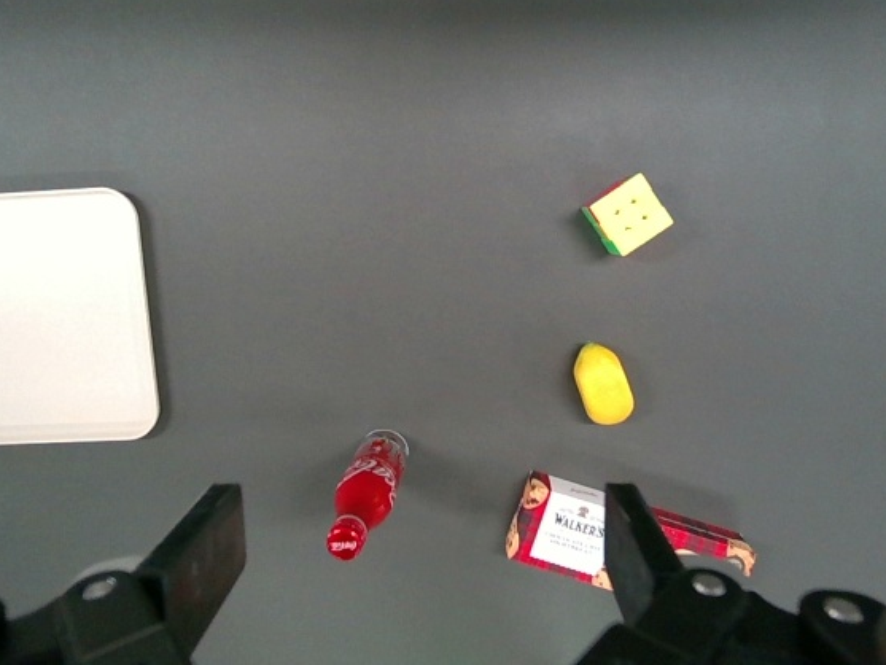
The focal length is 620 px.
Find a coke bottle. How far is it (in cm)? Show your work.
Pixel: (365, 493)
Edge pixels: (338, 486), (394, 504)
Span in the image = √((394 − 338)² + (504 − 486)²) = 59 px
Actual span ≈ 5.2 cm
Depth = focal length × actual span ÷ span in the image = 620 × 5.2 ÷ 59 = 54.6 cm
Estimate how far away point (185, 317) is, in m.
0.642
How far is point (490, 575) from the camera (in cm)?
66.4
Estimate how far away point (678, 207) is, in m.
0.614
